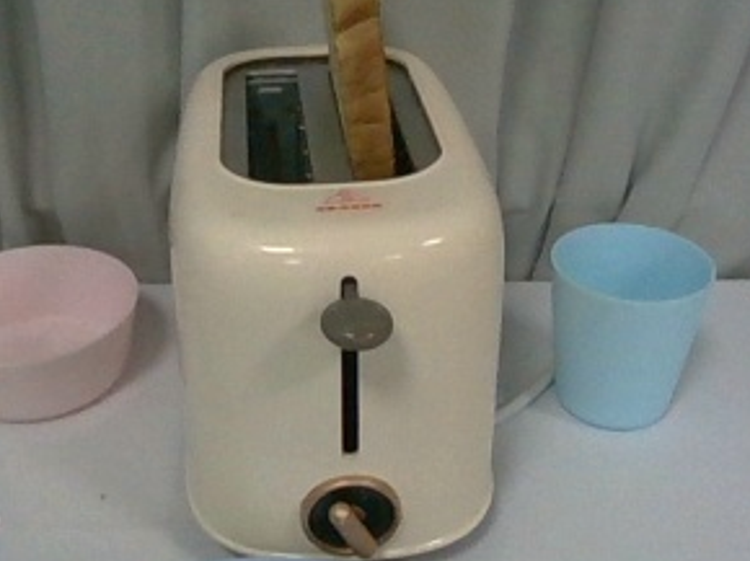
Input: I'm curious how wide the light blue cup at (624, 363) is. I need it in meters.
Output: Width-wise, the light blue cup at (624, 363) comes in at 0.064 m.
